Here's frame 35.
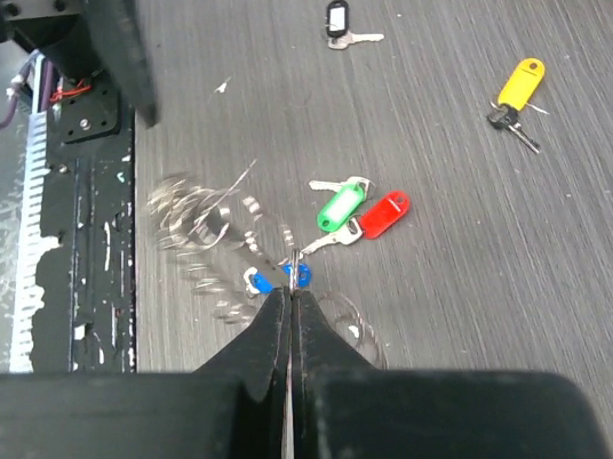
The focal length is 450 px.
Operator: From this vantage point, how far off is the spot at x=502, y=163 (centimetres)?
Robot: 37.3 cm
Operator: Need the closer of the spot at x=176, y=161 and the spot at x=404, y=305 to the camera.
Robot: The spot at x=404, y=305
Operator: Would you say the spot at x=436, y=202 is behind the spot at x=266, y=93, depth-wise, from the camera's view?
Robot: No
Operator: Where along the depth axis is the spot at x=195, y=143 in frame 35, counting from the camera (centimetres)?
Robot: 44.6 cm
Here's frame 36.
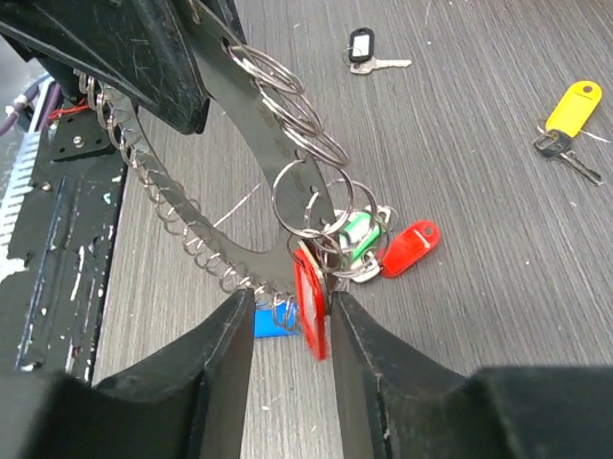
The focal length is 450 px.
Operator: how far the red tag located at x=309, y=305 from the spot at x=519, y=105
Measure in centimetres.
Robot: 29.5 cm
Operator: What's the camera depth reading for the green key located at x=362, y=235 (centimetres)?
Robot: 31.5 cm
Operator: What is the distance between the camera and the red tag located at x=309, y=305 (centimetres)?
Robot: 13.4 cm
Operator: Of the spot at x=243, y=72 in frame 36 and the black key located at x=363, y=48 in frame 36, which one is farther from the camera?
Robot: The black key located at x=363, y=48 in frame 36
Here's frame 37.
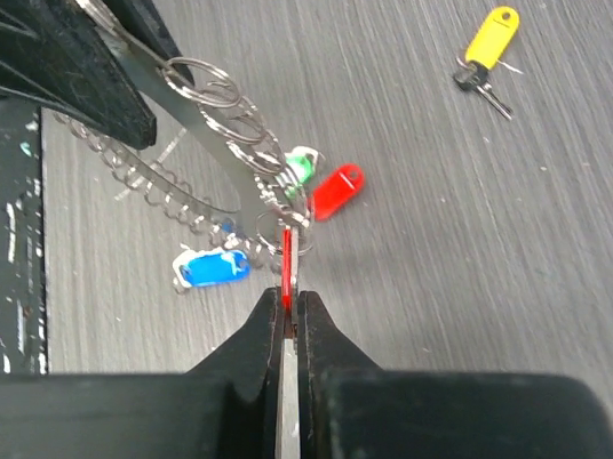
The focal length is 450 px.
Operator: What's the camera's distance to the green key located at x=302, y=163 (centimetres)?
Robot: 32.9 cm
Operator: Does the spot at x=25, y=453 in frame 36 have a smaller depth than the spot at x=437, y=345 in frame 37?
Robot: Yes
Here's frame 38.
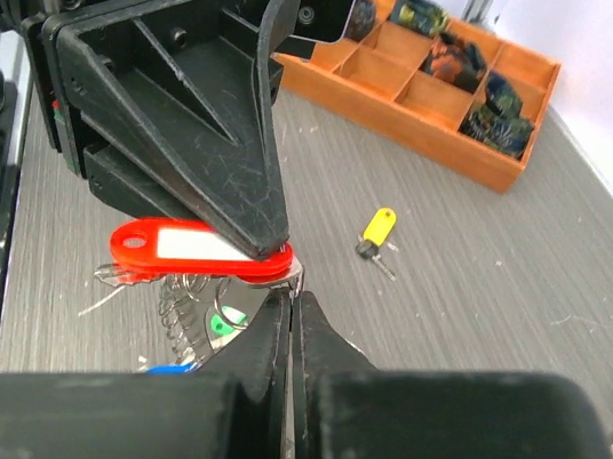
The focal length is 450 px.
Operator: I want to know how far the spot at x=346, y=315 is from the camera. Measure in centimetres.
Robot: 42.9 cm
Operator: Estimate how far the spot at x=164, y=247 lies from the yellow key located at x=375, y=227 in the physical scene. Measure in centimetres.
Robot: 38.4 cm
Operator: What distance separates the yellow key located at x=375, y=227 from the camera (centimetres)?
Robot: 48.5 cm
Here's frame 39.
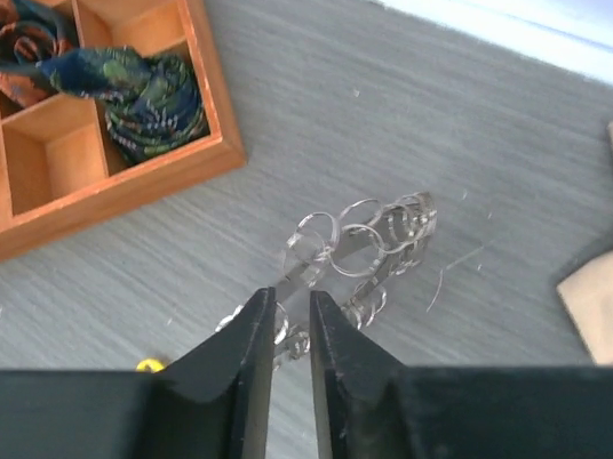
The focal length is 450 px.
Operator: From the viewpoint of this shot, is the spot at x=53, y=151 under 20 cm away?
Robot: No
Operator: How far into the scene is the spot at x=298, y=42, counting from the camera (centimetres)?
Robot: 36.0 cm
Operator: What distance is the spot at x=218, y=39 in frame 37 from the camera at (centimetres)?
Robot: 37.6 cm
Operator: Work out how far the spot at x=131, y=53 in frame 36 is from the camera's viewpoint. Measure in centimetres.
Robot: 12.2 cm
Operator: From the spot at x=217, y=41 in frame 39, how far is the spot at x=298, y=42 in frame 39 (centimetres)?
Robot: 7.0 cm
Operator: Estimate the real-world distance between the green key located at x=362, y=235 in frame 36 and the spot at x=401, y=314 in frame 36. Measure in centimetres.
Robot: 6.2 cm
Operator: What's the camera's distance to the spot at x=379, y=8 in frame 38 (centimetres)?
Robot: 70.2 cm
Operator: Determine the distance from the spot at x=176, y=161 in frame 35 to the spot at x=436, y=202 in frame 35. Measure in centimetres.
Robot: 25.0 cm
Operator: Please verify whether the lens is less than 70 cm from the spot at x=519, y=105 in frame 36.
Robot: Yes
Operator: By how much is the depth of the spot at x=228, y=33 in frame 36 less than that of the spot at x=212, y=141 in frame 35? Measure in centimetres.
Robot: 32.4 cm
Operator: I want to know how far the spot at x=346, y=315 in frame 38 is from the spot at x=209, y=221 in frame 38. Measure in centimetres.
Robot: 32.4 cm
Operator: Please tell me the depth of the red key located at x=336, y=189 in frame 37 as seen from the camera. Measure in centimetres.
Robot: 31.6 cm
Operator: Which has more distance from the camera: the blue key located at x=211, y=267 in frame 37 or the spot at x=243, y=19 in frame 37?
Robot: The spot at x=243, y=19 in frame 37
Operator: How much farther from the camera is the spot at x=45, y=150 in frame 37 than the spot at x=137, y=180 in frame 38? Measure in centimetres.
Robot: 23.0 cm
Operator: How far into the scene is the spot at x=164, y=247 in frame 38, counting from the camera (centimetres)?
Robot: 11.7 cm
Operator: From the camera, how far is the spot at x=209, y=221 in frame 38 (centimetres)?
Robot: 12.4 cm
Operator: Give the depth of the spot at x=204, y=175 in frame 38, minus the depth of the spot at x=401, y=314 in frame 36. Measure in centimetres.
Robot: -16.2 cm
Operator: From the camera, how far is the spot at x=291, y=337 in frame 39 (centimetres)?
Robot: 30.9 cm
